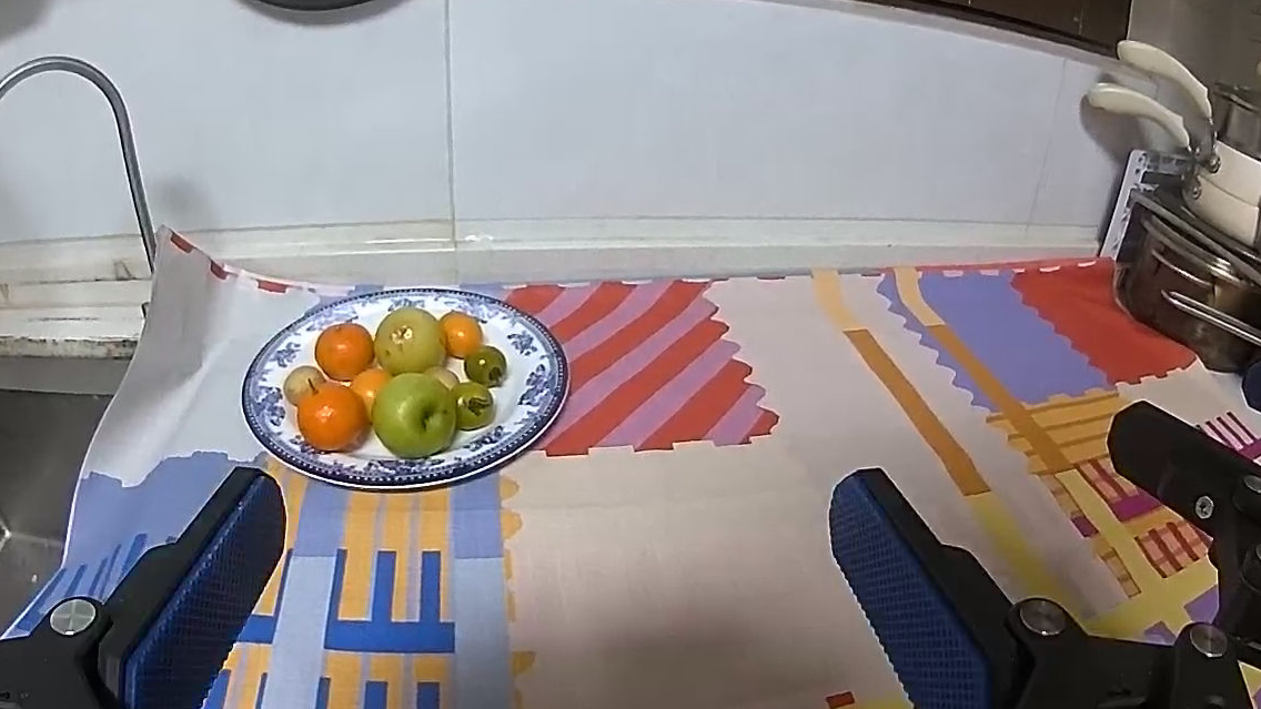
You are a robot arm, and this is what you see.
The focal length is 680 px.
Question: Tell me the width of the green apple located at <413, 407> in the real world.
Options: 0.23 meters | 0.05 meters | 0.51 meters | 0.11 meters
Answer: 0.05 meters

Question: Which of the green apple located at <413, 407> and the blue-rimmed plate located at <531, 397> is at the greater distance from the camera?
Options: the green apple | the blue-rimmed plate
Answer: the blue-rimmed plate

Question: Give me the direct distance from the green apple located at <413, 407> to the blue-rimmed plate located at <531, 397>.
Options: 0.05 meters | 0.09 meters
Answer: 0.09 meters

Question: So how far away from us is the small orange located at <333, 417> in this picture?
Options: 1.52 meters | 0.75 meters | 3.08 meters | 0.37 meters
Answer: 0.37 meters

